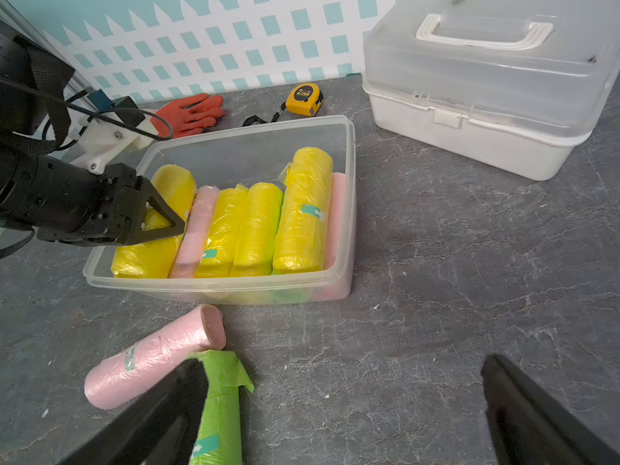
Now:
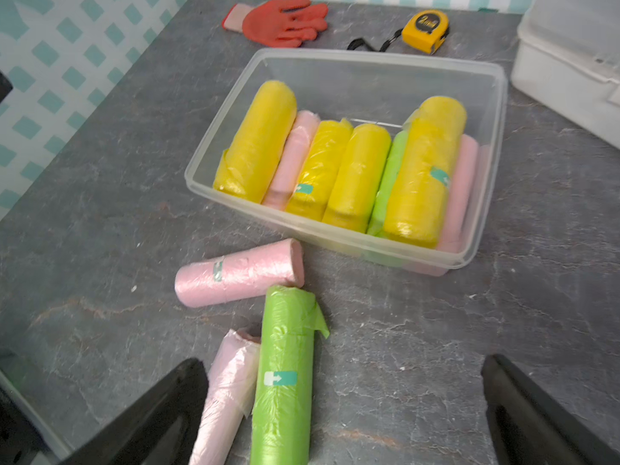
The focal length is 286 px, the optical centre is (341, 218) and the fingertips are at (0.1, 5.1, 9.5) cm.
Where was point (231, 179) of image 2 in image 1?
[125, 262]
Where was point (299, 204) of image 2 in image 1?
[206, 269]
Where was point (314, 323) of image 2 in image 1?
[235, 380]
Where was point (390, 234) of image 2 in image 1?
[280, 269]
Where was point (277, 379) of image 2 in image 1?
[197, 450]
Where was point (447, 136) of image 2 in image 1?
[313, 177]
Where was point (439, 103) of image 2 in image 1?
[304, 153]
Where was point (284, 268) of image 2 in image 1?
[197, 335]
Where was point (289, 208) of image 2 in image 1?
[197, 275]
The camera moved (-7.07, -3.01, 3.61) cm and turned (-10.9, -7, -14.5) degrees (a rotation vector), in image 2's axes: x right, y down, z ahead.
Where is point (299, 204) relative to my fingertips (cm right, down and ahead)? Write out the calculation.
Match in image 1: (206, 269)
Lens distortion: small
With the camera's turn undone = (206, 269) rotated by (10.9, 7, 14.5) degrees = (246, 184)
Disparity in x = 246 − 299 = -53 px
Pixels from centre = 246 − 341 = -95 px
Depth = (focal length × move right − pixels from centre × move ahead) ÷ disparity = (286 × (-7.07) − (-95) × 3.61) ÷ (-53) = (-2022.02 − (-342.95)) ÷ (-53) = -1679.07 ÷ (-53) = 31.7 cm
Right of the camera = (x − centre x) × depth ÷ focal length = (299 − 341) × 31.7 ÷ 286 = -4.7 cm
Down from the camera = (y − centre y) × depth ÷ focal length = (204 − 218) × 31.7 ÷ 286 = -1.6 cm
From the fingertips = (right, down, depth) − fingertips = (-4.7, -1.6, 31.7) − (0.1, 5.1, 9.5) = (-4.8, -6.7, 22.2) cm
Between the fingers? no
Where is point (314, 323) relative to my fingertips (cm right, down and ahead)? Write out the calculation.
Match in image 1: (235, 380)
Lens distortion: small
With the camera's turn undone = (235, 380) rotated by (10.9, 7, 14.5) degrees = (253, 287)
Disparity in x = 253 − 314 = -61 px
Pixels from centre = 253 − 341 = -88 px
Depth = (focal length × move right − pixels from centre × move ahead) ÷ disparity = (286 × (-7.07) − (-88) × 3.61) ÷ (-61) = (-2022.02 − (-317.68)) ÷ (-61) = -1704.34 ÷ (-61) = 27.9 cm
Right of the camera ≈ -2.6 cm
Down from the camera ≈ 9.5 cm
From the fingertips = (right, down, depth) − fingertips = (-2.6, 9.5, 27.9) − (0.1, 5.1, 9.5) = (-2.7, 4.4, 18.4) cm
Between the fingers? no
